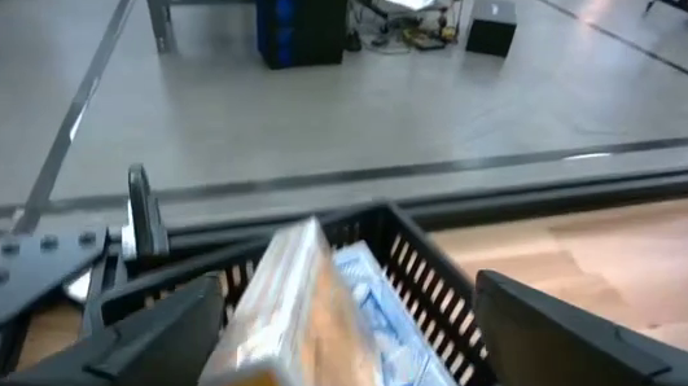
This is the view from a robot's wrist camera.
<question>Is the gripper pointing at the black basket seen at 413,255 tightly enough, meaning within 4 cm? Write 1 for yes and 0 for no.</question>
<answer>0</answer>
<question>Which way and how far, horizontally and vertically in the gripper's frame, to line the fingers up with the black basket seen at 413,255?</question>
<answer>right by 4.4 cm and down by 4.3 cm</answer>
